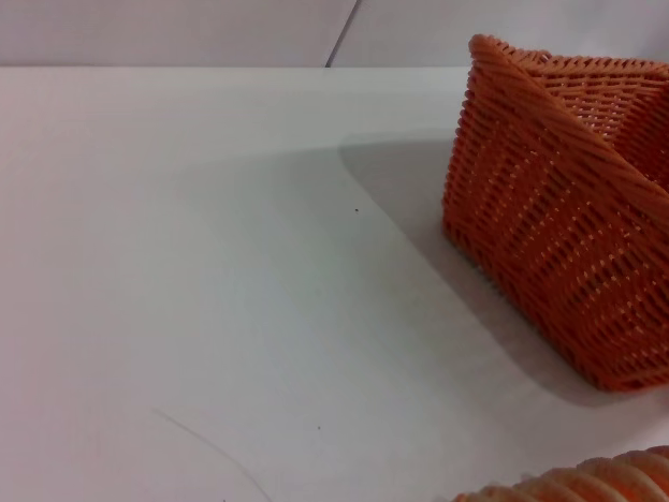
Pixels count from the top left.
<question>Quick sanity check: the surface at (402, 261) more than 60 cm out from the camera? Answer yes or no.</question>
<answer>no</answer>
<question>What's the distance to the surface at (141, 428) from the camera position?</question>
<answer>Estimated at 20.1 cm.</answer>
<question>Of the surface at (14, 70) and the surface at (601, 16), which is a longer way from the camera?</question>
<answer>The surface at (601, 16) sits farther back.</answer>
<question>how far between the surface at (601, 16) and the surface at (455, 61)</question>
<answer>Straight line: 21.4 cm.</answer>
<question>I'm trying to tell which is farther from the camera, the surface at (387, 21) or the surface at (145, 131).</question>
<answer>The surface at (387, 21).</answer>
